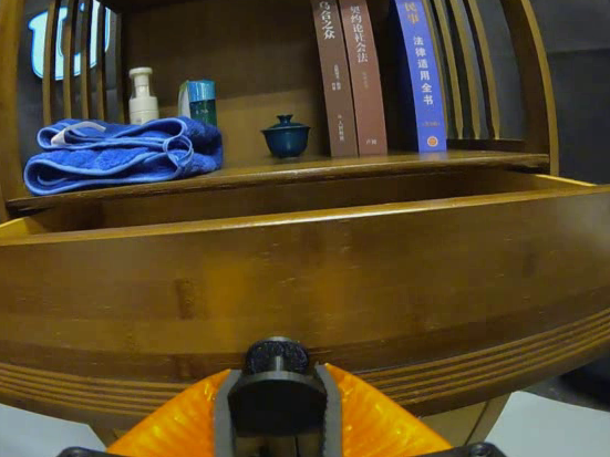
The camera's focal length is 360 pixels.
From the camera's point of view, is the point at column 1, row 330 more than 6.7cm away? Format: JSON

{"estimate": true}

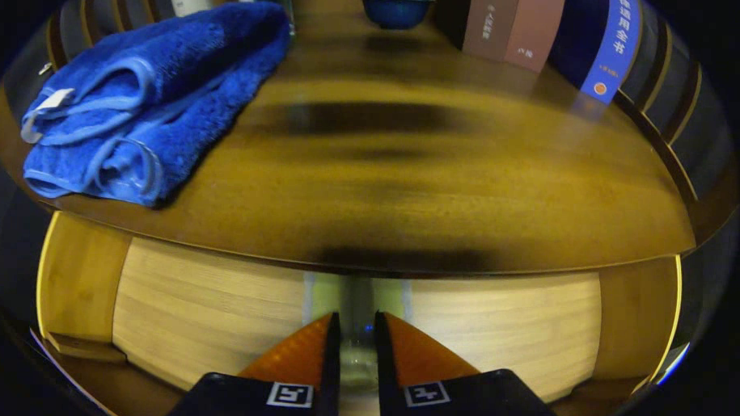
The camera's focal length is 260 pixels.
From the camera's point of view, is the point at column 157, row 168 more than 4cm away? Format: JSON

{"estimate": true}

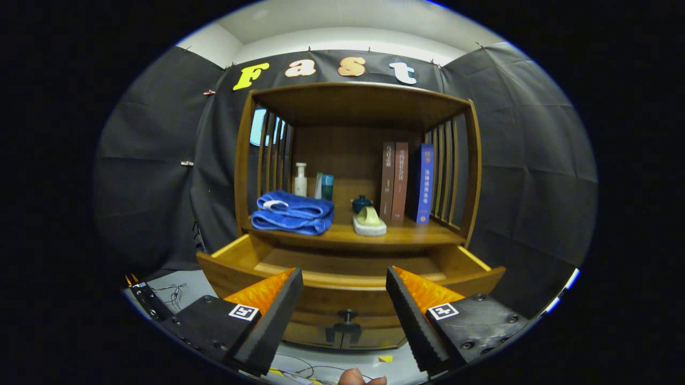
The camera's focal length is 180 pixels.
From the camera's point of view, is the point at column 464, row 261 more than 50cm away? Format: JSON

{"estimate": false}

